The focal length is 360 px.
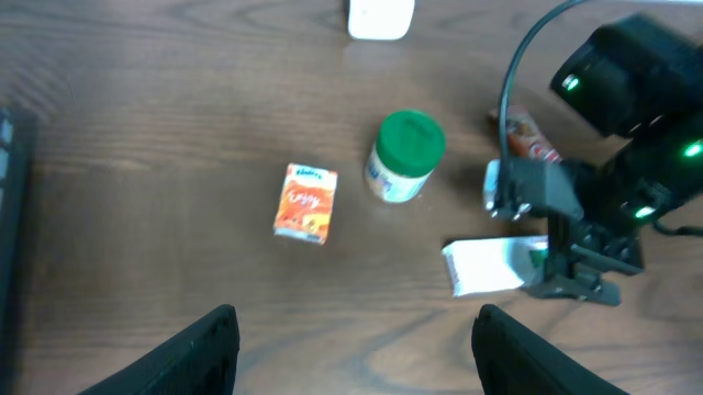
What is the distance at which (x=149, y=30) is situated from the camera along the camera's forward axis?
1.512 feet

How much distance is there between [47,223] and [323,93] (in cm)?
32.2

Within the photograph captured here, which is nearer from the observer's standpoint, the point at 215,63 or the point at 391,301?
the point at 391,301

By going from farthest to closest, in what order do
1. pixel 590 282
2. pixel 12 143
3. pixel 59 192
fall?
pixel 59 192 → pixel 12 143 → pixel 590 282

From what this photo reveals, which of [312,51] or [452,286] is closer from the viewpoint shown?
[452,286]

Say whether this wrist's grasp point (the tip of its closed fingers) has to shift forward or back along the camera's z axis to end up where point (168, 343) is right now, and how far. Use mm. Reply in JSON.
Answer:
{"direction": "back", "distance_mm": 25}

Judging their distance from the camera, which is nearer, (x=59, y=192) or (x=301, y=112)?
(x=59, y=192)

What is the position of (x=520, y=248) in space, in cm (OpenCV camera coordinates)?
(17.9, 5.4, 38.5)

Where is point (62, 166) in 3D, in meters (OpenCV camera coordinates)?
(-0.298, -0.033, 0.360)

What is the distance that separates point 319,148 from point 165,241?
0.19 metres

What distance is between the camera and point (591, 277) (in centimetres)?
29.4

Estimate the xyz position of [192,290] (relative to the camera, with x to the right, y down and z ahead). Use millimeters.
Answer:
(-149, 85, 327)

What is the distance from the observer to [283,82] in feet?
1.50

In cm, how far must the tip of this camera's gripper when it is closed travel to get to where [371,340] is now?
25.7

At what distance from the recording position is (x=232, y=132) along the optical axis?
1.350ft

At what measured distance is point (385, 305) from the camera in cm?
34.9

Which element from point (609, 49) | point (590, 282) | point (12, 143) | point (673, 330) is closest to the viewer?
point (609, 49)

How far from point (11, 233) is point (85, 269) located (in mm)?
65

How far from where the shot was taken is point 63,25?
1.448 ft

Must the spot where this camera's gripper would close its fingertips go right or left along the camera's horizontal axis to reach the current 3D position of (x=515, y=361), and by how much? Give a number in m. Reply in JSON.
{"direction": "right", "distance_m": 0.033}

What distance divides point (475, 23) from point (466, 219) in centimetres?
36.2

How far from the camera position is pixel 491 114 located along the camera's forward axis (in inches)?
19.26

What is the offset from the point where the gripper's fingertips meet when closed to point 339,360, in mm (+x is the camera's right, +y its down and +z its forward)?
(-12, 112, 225)

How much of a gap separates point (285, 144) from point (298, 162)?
0.096ft

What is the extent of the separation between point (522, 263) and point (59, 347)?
0.43 meters

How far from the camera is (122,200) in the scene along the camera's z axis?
355 mm

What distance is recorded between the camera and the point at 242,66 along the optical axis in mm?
459
